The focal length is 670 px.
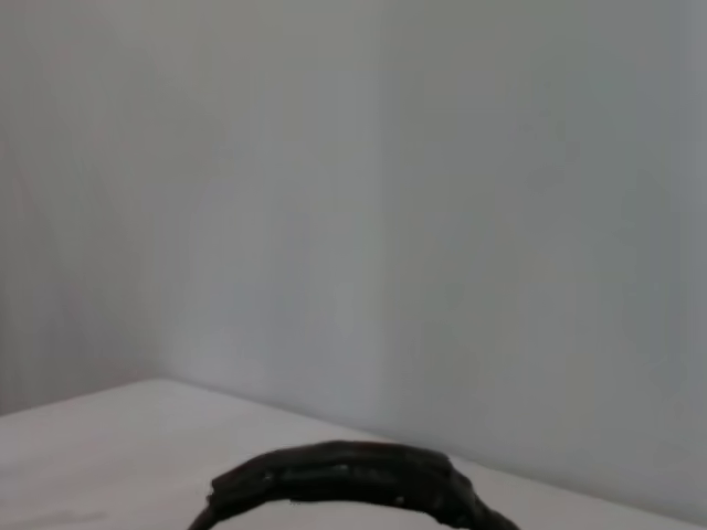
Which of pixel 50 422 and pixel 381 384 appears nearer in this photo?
pixel 381 384

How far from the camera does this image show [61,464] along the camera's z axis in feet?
2.113

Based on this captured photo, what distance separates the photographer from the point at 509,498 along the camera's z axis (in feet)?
1.669

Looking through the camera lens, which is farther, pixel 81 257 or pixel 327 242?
pixel 81 257

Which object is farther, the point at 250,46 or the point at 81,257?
the point at 81,257

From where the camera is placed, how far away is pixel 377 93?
601 mm

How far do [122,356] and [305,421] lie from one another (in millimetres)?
462

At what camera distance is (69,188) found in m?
1.084

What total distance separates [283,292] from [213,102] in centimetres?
23.6

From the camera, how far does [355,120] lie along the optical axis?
62.5 centimetres

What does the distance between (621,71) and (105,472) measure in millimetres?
542

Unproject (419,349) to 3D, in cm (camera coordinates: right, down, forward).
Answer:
(5.4, 7.7, 61.7)

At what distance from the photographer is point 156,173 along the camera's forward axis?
88.8 cm

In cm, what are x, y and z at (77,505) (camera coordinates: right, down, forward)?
(-23.0, 19.4, 54.9)

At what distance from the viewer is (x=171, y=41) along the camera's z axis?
31.92 inches

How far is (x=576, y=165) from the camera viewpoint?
48.3 centimetres

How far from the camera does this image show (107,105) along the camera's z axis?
37.32 inches

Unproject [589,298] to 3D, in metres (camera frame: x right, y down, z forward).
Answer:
(0.168, 0.024, 0.494)

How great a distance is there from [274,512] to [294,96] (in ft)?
1.300

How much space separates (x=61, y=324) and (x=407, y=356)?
0.824m

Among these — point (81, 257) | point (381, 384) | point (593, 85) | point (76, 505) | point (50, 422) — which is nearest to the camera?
point (593, 85)

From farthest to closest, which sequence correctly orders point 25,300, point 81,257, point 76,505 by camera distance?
point 25,300 → point 81,257 → point 76,505

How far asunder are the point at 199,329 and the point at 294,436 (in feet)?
0.880
